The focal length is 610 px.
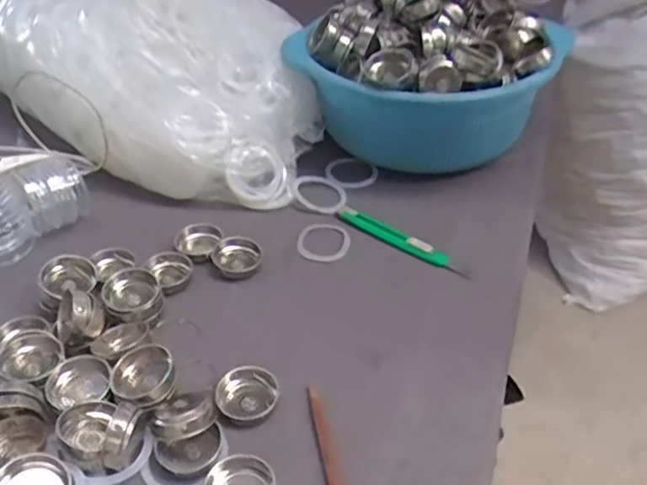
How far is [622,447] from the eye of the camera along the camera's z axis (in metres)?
1.17

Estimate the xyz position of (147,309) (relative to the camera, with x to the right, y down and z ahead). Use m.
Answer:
(-0.145, 0.055, 0.503)

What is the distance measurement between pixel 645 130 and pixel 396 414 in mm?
1091

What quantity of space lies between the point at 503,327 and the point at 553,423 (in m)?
0.79

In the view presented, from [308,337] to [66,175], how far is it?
11.62 inches

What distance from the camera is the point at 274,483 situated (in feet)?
1.29

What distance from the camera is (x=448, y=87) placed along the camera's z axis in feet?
1.89

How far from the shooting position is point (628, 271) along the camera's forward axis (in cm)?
144.8

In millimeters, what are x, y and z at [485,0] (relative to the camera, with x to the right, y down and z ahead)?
(190, -284, 717)

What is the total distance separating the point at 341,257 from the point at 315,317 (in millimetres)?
75

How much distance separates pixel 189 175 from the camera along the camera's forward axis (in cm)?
61.2

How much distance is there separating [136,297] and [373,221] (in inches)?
9.14

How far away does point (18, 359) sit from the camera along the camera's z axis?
0.47 meters

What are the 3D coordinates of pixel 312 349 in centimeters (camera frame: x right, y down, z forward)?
(-0.9, 8.5, 48.6)

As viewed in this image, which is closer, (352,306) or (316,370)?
(316,370)

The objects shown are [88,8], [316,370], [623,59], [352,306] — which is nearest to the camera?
[316,370]

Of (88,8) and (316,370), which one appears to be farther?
(88,8)

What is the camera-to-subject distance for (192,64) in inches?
24.71

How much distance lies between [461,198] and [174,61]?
33.9 centimetres

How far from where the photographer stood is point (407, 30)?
62.9 centimetres

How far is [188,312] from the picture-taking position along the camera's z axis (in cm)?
51.9

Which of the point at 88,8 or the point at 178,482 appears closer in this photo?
the point at 178,482

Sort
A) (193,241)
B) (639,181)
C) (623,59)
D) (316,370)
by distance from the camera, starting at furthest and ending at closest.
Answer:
(639,181) > (623,59) > (193,241) > (316,370)
